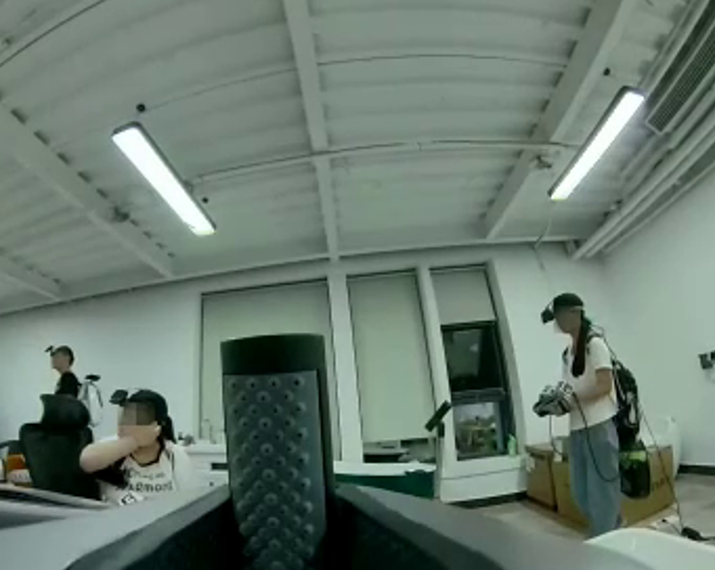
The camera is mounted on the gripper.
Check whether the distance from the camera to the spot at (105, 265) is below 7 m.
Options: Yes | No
Yes
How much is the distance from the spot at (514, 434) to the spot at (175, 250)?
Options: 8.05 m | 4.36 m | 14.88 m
4.36 m
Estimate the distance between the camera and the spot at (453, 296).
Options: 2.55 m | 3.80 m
3.80 m
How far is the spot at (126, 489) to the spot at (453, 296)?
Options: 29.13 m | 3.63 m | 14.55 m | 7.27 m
3.63 m
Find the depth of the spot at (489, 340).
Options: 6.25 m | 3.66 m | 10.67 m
3.66 m
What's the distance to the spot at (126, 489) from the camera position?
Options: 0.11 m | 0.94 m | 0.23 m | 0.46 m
0.94 m
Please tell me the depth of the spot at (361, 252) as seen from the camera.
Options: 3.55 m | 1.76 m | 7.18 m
3.55 m
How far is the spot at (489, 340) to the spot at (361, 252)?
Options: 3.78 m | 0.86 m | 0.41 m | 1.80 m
1.80 m
